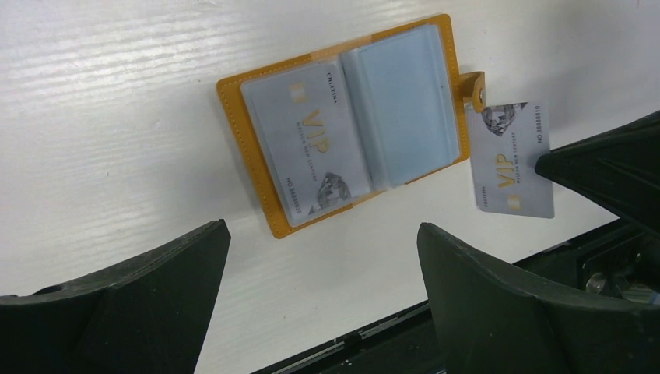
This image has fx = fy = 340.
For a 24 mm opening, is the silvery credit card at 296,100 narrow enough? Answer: Nope
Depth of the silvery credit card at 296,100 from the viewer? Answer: It's 200 mm away.
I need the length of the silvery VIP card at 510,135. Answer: I'd say 81 mm.
